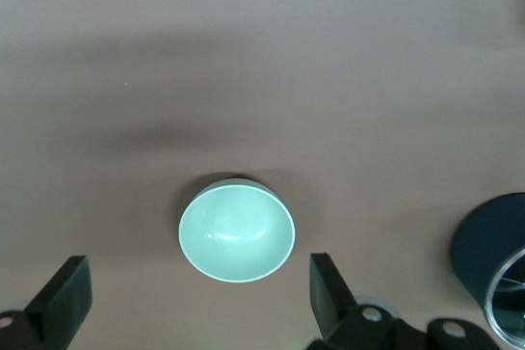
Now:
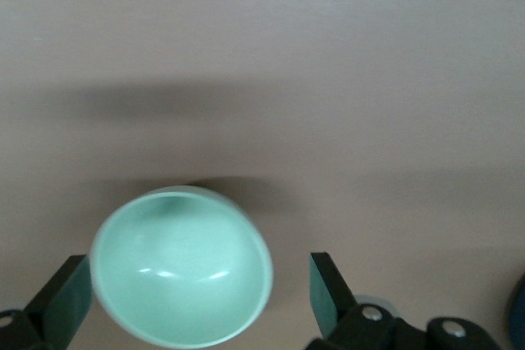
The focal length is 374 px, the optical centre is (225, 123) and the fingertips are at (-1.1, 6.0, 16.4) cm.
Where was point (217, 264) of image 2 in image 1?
[256, 227]
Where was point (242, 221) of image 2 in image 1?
[271, 198]
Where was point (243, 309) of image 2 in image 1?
[277, 254]
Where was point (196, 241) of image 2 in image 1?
[241, 214]
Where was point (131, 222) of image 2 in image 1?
[197, 206]
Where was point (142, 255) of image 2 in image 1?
[205, 226]
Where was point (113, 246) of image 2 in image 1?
[188, 222]
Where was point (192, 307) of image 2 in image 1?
[242, 256]
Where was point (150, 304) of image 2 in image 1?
[214, 257]
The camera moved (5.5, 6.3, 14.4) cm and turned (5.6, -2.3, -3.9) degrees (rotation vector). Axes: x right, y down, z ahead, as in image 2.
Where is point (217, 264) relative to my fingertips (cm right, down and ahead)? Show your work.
Same point in image 1: (256, 227)
Lens distortion: small
Without the rotation = (256, 227) rotated by (-5.6, 2.3, 3.9) degrees = (264, 271)
Shift in x = 264 - 217 = 47 px
Pixels from centre = 264 - 225 = 39 px
Depth = (focal length * move right - pixels from centre * move ahead) / shift = (374 * 5.5 - 39 * 14.4) / 47 = (2057 - 561.6) / 47 = 1495.4 / 47 = 31.8 cm
Right of the camera = (x - centre x) * depth / focal length = (217 - 225) * 31.8 / 374 = -0.7 cm
Down from the camera = (y - centre y) * depth / focal length = (264 - 123) * 31.8 / 374 = 12.0 cm
From the fingertips = (right, down, depth) - fingertips = (-0.7, 12.0, 31.8) - (-1.1, 6.0, 16.4) = (0.4, 6.0, 15.4) cm
Between the fingers? no
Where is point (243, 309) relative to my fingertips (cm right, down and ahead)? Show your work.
Same point in image 1: (277, 254)
Lens distortion: small
Without the rotation = (277, 254) rotated by (-5.6, 2.3, 3.9) degrees = (284, 302)
Shift in x = 284 - 243 = 41 px
Pixels from centre = 284 - 225 = 59 px
Depth = (focal length * move right - pixels from centre * move ahead) / shift = (374 * 5.5 - 59 * 14.4) / 41 = (2057 - 849.6) / 41 = 1207.4 / 41 = 29.4 cm
Right of the camera = (x - centre x) * depth / focal length = (243 - 225) * 29.4 / 374 = 1.4 cm
Down from the camera = (y - centre y) * depth / focal length = (309 - 123) * 29.4 / 374 = 14.6 cm
From the fingertips = (right, down, depth) - fingertips = (1.4, 14.6, 29.4) - (-1.1, 6.0, 16.4) = (2.5, 8.6, 13.0) cm
Between the fingers? no
